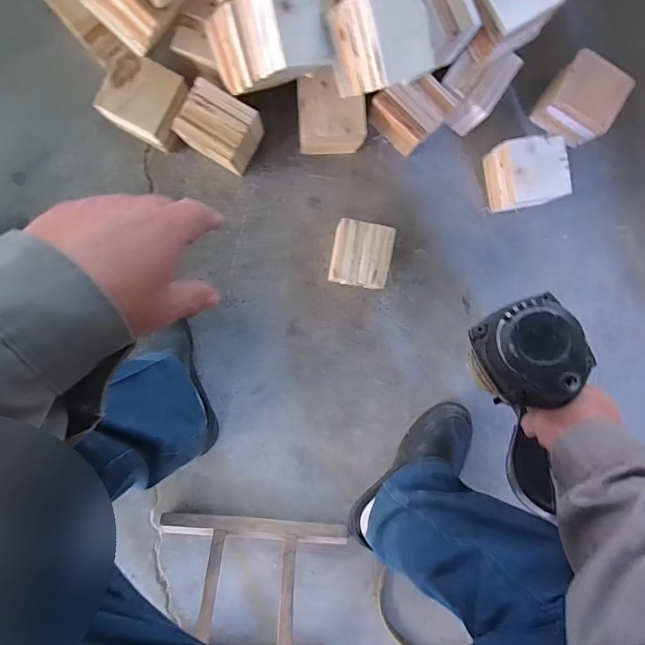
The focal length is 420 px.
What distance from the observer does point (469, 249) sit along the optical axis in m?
0.710

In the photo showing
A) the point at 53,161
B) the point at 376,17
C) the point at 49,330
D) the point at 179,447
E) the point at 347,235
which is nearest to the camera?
the point at 49,330

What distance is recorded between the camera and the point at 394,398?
0.719m

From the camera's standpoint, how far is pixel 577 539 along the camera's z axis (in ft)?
1.252

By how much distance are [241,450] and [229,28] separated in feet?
2.006

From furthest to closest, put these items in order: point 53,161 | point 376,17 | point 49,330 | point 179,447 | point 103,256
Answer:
point 53,161 → point 179,447 → point 376,17 → point 103,256 → point 49,330

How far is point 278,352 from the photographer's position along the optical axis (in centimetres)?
70.1

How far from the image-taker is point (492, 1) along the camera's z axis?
20.21 inches

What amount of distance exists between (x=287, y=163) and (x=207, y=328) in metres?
0.304

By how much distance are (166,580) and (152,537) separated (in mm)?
77

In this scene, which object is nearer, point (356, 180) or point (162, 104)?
point (162, 104)

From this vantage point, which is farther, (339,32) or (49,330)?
(339,32)

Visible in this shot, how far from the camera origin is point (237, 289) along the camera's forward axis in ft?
2.290

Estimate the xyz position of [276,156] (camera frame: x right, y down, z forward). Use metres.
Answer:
(-0.076, -0.273, 0.692)

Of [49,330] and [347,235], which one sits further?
[347,235]

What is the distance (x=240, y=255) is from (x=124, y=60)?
0.318 m

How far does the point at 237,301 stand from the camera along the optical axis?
697mm

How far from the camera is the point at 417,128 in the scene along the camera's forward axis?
611 mm

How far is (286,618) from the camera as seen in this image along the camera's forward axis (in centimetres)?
60.6

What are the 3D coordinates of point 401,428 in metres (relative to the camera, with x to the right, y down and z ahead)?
(0.136, 0.182, 0.719)

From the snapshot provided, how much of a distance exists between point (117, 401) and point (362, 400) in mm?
392

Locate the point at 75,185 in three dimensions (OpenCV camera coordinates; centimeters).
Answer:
(-40.7, -22.7, 69.4)
